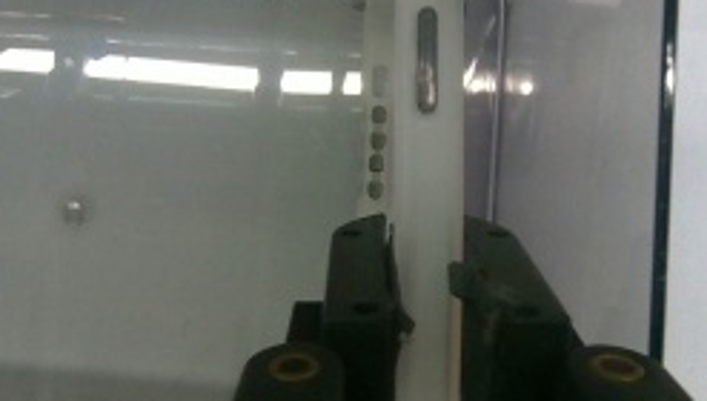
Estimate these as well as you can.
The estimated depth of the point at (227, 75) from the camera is 17.4 cm.
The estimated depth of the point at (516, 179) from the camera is 16.7 cm.
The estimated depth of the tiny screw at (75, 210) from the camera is 17.1 cm.
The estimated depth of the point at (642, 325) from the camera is 16.2 cm.
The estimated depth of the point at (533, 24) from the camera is 17.2 cm.
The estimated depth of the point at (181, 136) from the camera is 17.2 cm.
